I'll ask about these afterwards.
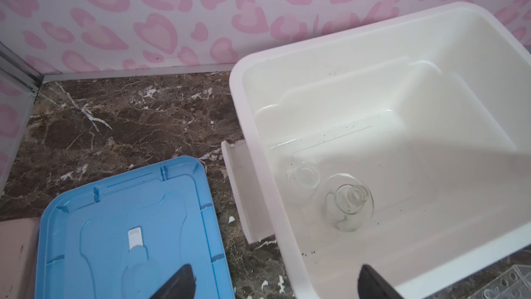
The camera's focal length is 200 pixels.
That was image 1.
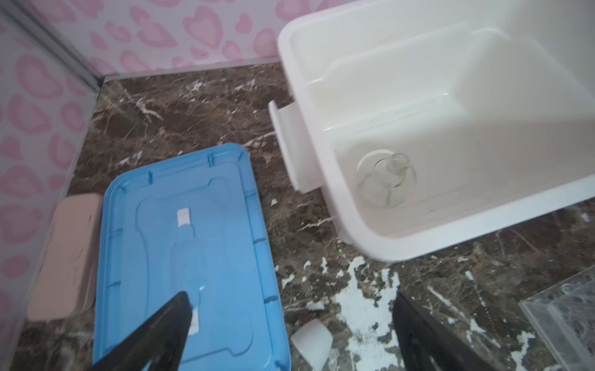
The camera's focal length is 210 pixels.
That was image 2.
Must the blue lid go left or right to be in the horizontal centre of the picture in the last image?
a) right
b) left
a) right
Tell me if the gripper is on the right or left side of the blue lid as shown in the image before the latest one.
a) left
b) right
b) right
